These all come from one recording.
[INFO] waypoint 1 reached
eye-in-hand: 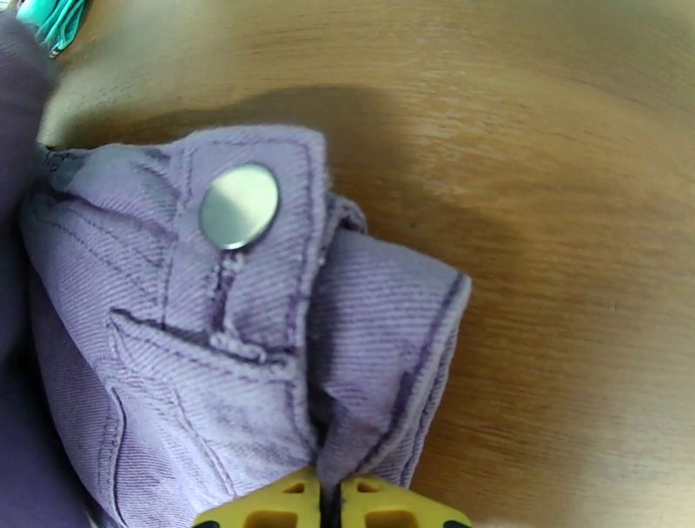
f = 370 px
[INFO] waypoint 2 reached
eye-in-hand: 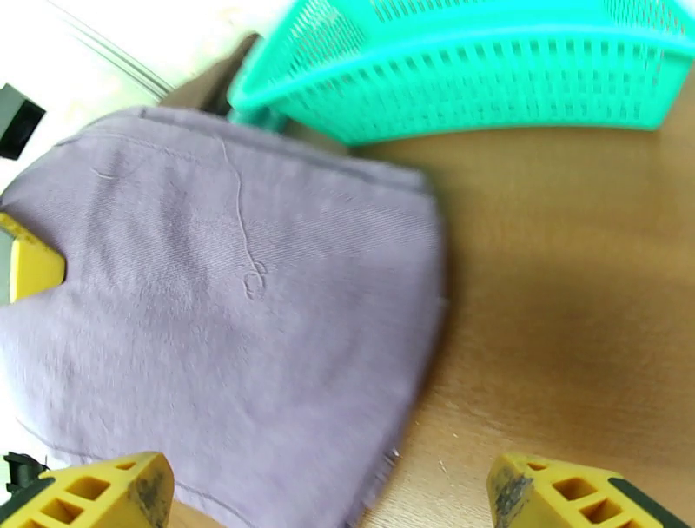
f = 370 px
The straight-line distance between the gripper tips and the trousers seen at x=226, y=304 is 0.13 metres.
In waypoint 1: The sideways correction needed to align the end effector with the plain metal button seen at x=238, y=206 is 0.03 metres left.
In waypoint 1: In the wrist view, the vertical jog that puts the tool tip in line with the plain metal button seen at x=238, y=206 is 0.06 metres up.
